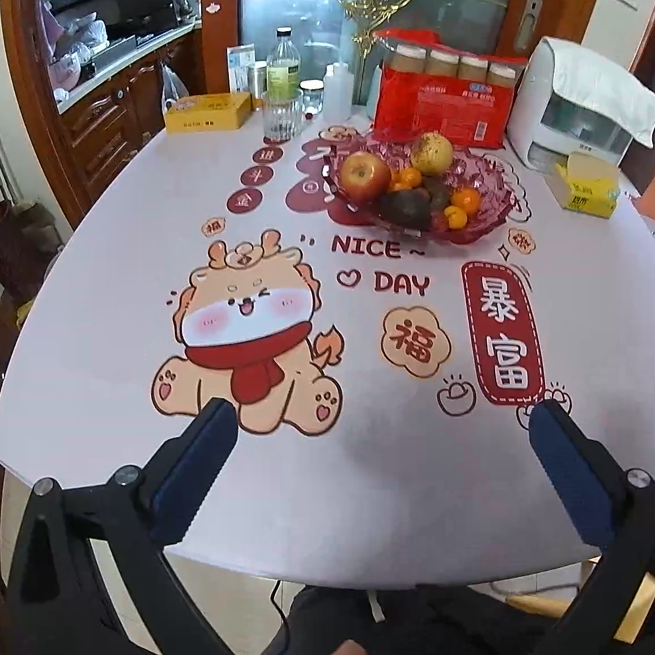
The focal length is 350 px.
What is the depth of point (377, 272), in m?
0.442
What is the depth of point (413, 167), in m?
0.527
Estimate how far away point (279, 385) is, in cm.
34.0
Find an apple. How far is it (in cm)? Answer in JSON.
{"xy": [364, 178], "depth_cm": 43.2}
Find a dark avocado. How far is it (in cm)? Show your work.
Pixel: (404, 209)
Endpoints: (378, 208), (431, 211)
Size in pixels = sqrt((431 - 378)^2 + (211 - 208)^2) = 53 px
Physical size ≈ 6.8 cm
Depth = focal length * physical size / size in pixels = 350 * 6.8 / 53 = 44.9 cm
